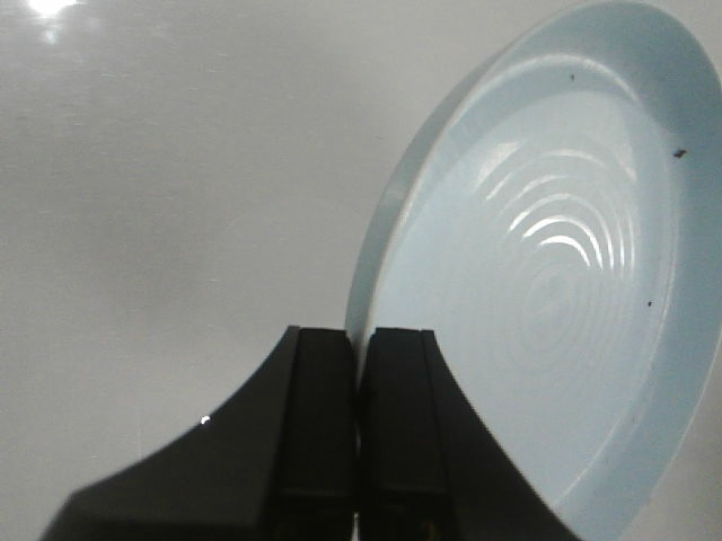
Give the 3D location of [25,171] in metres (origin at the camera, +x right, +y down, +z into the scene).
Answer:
(-0.162, -0.035, 0.268)

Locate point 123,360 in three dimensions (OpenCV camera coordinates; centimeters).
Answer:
(-11.9, 5.7, 27.9)

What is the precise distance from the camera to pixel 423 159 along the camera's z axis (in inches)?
5.40

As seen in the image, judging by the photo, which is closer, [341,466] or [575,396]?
[341,466]

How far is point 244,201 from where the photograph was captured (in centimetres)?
30.6

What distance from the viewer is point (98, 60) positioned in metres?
0.283

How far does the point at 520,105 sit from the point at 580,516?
147 mm

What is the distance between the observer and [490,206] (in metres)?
0.154

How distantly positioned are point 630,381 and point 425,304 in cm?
11.4

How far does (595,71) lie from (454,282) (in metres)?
0.076

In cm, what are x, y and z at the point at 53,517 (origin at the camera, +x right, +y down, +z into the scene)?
(-14.6, 12.9, 26.3)

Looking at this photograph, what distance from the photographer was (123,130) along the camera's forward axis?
0.285 meters

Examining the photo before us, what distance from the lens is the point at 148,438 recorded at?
11.05 inches

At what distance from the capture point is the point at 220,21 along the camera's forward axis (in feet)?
1.007

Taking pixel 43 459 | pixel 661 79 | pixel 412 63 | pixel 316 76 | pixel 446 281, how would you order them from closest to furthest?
pixel 446 281 < pixel 661 79 < pixel 43 459 < pixel 316 76 < pixel 412 63

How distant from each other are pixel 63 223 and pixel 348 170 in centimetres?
15.3

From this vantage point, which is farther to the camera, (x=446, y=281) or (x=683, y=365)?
(x=683, y=365)

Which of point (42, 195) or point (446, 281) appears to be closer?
point (446, 281)

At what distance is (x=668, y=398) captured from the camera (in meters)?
0.213

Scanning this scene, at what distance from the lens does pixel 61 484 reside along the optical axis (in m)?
0.266

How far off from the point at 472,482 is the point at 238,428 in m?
0.033

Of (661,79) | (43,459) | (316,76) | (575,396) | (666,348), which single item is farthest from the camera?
(316,76)
